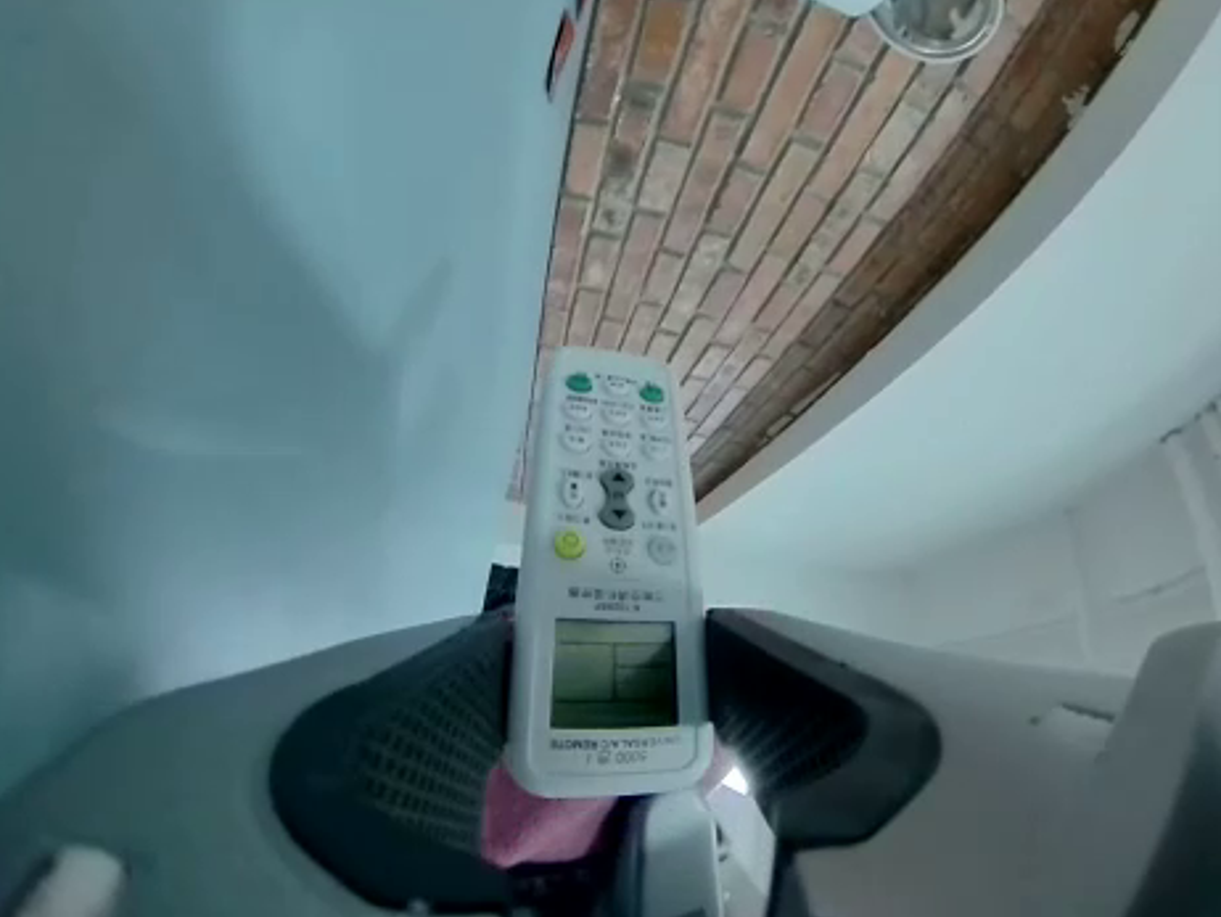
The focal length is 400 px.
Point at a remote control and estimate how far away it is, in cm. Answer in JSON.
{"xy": [603, 572], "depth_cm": 9.4}
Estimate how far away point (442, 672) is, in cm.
6.1
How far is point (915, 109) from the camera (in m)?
0.380
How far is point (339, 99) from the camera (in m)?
0.077
